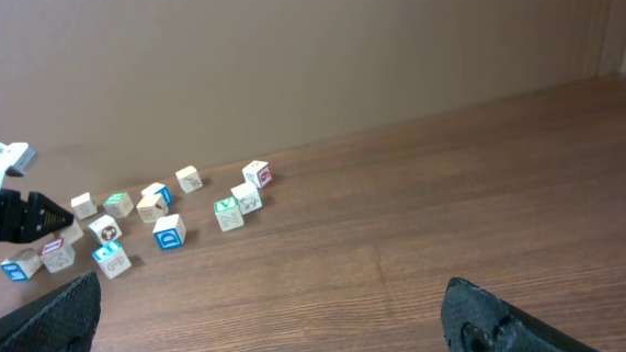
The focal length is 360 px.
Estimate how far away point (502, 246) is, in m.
0.321
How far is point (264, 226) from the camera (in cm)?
44.4
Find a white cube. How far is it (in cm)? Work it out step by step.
Pixel: (111, 257)
Endpoints: (103, 245), (120, 272)
Span in the image = sqrt((120 - 103)^2 + (272 - 245)^2) = 32 px
Physical span: about 3.9 cm
Distance = focal length * physical span / span in the image = 360 * 3.9 / 32 = 43.9 cm
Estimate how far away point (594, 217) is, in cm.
32.4
